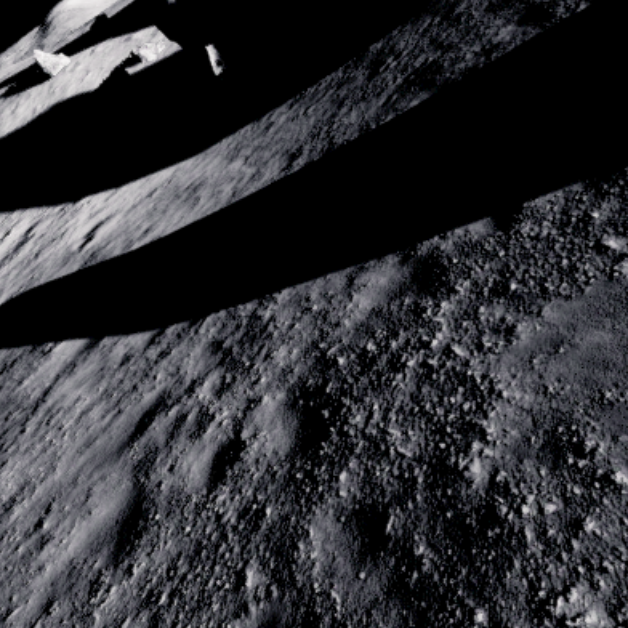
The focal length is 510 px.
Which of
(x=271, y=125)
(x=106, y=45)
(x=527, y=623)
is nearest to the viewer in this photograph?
(x=527, y=623)

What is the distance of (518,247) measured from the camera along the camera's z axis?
5329 mm

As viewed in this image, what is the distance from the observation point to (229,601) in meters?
3.77

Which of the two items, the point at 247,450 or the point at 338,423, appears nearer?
the point at 338,423

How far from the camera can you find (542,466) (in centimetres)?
330

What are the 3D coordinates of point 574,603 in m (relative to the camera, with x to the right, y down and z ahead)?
(1.32, 1.48, 2.62)

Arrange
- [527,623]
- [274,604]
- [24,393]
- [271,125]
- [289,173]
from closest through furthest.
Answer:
[527,623], [274,604], [24,393], [289,173], [271,125]

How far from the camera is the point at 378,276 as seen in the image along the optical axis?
250 inches

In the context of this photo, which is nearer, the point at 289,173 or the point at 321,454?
the point at 321,454

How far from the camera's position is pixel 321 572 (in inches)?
140

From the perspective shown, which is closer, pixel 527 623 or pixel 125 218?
pixel 527 623

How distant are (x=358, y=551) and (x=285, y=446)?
1508mm

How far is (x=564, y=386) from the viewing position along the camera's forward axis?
145 inches

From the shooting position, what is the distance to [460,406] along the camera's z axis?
161 inches

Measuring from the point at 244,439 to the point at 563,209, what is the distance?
4076mm

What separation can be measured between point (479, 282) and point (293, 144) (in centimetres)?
916

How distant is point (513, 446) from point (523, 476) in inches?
10.2

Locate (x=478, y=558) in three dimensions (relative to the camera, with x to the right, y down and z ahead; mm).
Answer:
(974, 1463, 3058)

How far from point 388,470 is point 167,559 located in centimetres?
218

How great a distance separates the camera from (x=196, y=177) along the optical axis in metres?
15.9

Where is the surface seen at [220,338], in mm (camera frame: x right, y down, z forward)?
(-1369, 372, 7370)

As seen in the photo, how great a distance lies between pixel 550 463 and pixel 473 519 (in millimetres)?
604

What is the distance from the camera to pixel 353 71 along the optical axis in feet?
48.9
